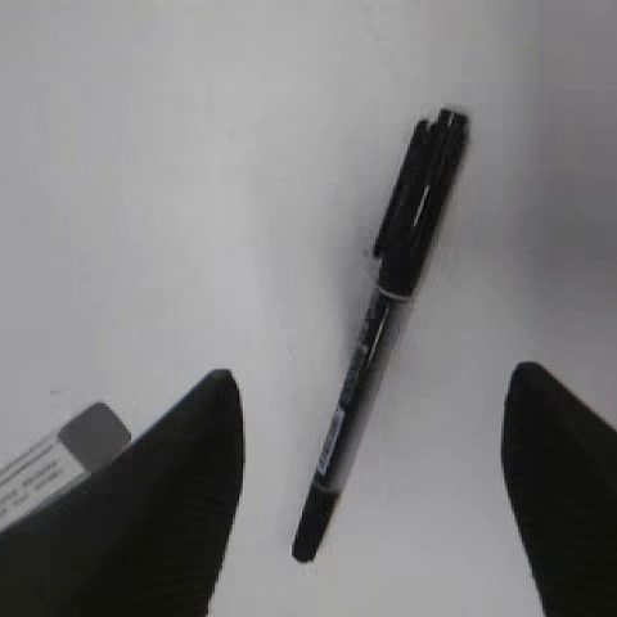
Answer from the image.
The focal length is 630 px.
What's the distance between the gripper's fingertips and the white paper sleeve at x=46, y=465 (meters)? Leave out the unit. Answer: 0.114
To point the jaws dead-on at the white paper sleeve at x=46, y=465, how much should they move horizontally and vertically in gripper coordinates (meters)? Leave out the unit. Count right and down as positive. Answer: -0.093, 0.048
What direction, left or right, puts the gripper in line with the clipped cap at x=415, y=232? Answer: right
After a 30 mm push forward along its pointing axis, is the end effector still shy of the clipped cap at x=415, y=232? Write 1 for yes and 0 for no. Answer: 1
